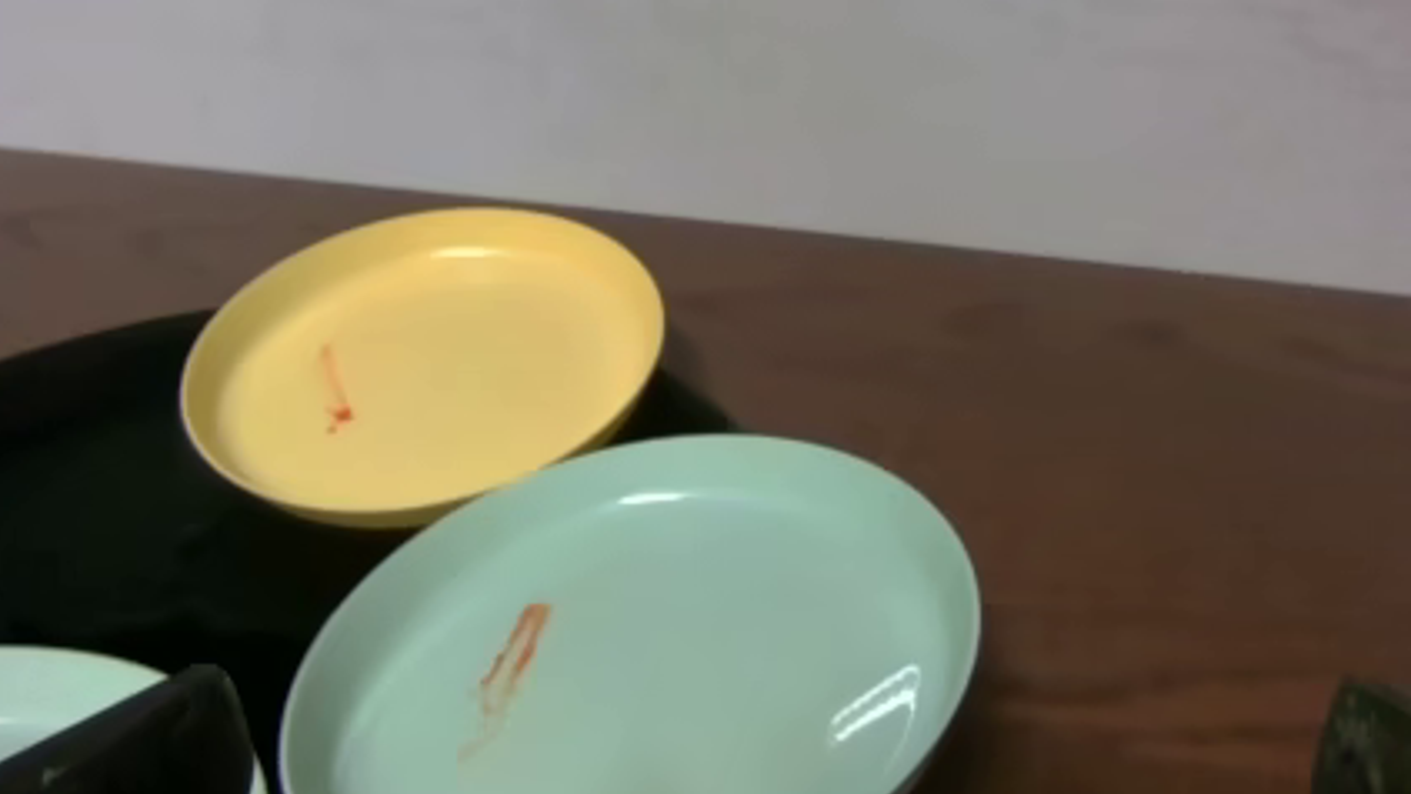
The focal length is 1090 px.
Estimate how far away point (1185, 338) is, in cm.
53.0
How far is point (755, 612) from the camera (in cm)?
33.0
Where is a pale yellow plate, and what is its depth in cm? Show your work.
Pixel: (425, 358)
Edges: (204, 459), (638, 261)
Apparent span = √((638 − 204)² + (459 − 261)²) = 477 px
True span ≈ 18.4 cm
Depth = focal length × true span ÷ apparent span = 1090 × 18.4 ÷ 477 = 42.0 cm
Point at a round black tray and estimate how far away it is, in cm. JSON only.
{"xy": [11, 512], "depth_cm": 37.5}
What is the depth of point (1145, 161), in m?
0.560
